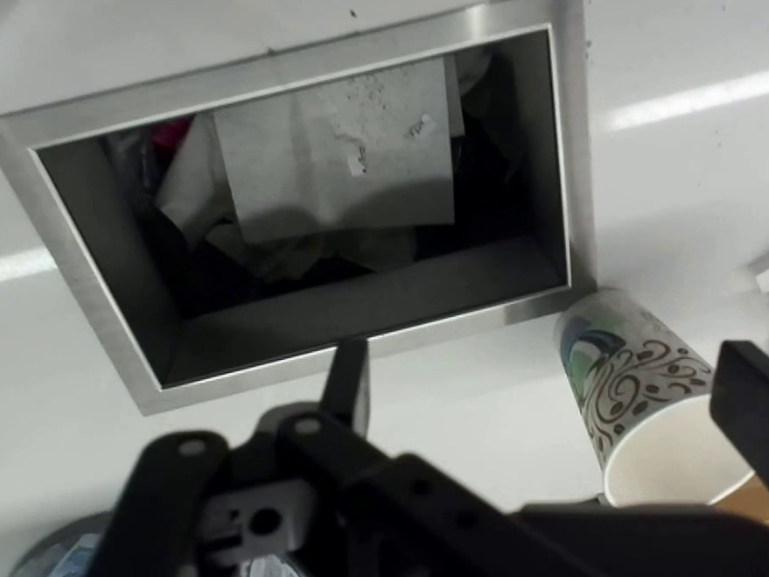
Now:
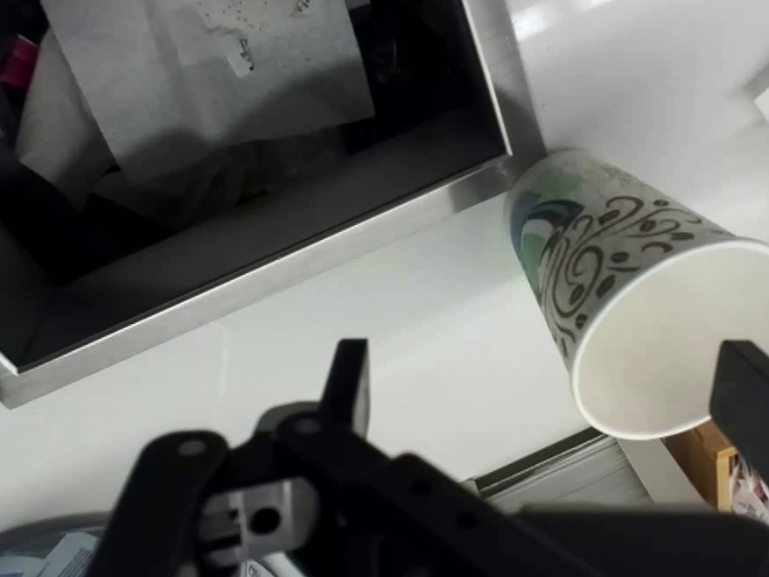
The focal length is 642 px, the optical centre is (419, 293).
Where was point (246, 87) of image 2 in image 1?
[357, 184]
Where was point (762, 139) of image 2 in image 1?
[756, 304]
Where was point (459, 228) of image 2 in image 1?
[520, 333]
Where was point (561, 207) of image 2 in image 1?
[607, 338]
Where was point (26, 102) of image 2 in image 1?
[173, 161]
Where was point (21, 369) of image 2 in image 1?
[164, 386]
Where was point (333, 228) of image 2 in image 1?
[427, 318]
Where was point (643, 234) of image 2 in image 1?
[670, 374]
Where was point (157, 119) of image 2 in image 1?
[279, 196]
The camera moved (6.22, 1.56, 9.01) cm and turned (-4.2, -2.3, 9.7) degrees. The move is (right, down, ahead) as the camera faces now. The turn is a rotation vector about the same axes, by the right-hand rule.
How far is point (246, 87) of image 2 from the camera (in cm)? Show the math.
Match in image 1: (357, 184)
Lens distortion: small
With the camera's turn undone = (357, 184) rotated by (4.2, 2.3, -9.7) degrees = (360, 146)
Disparity in x = 360 - 246 = 114 px
Pixels from centre = 360 - 419 = -59 px
Depth = (focal length * move right - pixels from centre * move ahead) / disparity = (642 * 6.22 - (-59) * 9.01) / 114 = (3993.24 - (-531.59)) / 114 = 4524.83 / 114 = 39.7 cm
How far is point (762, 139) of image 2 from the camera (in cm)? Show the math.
Match in image 1: (756, 304)
Lens distortion: small
With the camera's turn undone = (756, 304) rotated by (4.2, 2.3, -9.7) degrees = (784, 196)
Disparity in y = 196 - 139 = 57 px
Pixels from centre = 196 - 293 = -97 px
Depth = (focal length * move down - pixels from centre * move ahead) / disparity = (642 * 1.56 - (-97) * 9.01) / 57 = (1001.52 - (-873.97)) / 57 = 1875.49 / 57 = 32.9 cm
